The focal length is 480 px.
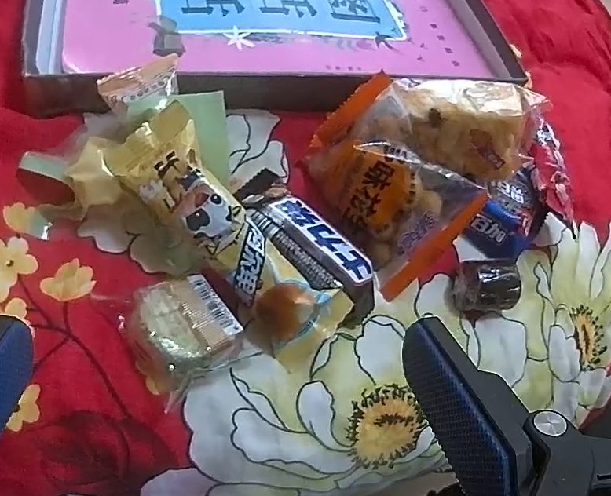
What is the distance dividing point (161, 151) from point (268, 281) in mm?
67

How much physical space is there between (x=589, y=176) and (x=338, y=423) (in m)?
0.247

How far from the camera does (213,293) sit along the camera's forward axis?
190 millimetres

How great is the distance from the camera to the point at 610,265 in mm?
279

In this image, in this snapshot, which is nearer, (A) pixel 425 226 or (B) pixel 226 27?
(A) pixel 425 226

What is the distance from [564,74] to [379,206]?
29.3 centimetres

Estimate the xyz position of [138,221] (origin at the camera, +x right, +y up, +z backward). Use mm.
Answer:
(-75, 11, -209)

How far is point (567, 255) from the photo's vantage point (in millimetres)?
272

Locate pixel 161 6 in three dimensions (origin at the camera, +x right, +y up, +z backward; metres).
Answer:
(-0.085, 0.147, -0.260)

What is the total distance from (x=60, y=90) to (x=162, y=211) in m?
0.081

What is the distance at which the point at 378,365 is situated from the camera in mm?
216

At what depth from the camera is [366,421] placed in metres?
0.206

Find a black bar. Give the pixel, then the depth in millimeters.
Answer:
(312, 255), 213 millimeters

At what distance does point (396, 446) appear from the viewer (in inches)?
8.24

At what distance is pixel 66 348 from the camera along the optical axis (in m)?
0.171

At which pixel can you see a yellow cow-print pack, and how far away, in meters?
(186,200), 0.182 meters

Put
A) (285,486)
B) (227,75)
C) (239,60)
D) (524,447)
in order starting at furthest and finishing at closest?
(239,60), (227,75), (285,486), (524,447)

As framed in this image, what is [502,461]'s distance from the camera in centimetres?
7.3
